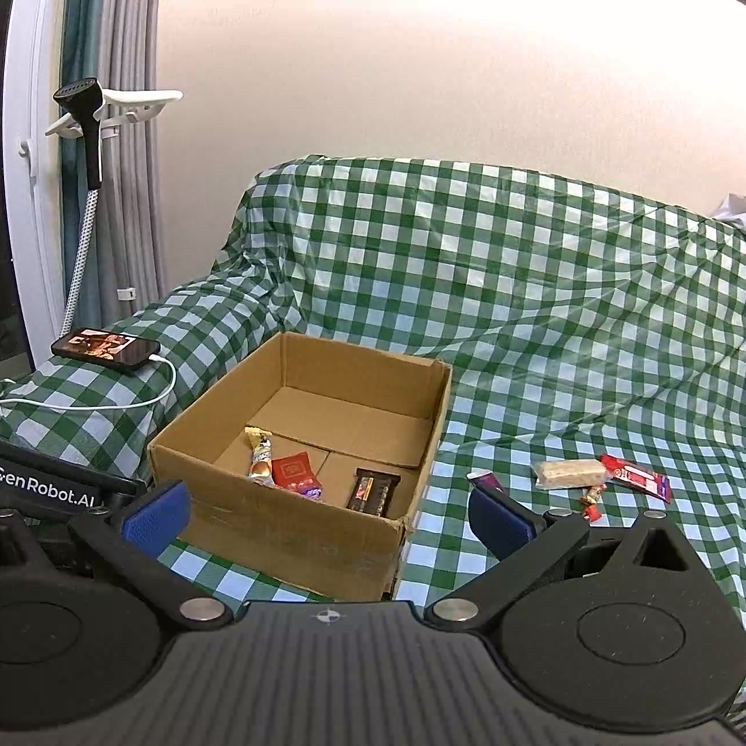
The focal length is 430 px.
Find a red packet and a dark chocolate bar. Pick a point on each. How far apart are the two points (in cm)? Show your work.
Red packet: at (295, 470), depth ~ 52.9 cm
Dark chocolate bar: at (375, 491), depth ~ 49.7 cm
Gap in the image plane ~ 9.8 cm
Depth gap = 52.9 - 49.7 = 3.2 cm
Distance = sqrt(gap in the image plane**2 + depth gap**2) = sqrt(9.8**2 + 3.2**2) = 10.3 cm
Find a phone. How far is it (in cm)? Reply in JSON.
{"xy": [107, 347], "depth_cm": 52.7}
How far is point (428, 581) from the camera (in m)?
0.425
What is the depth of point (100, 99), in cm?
62.8
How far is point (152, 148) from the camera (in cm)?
100.8
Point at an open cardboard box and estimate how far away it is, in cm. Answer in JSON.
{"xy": [288, 534], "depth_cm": 39.0}
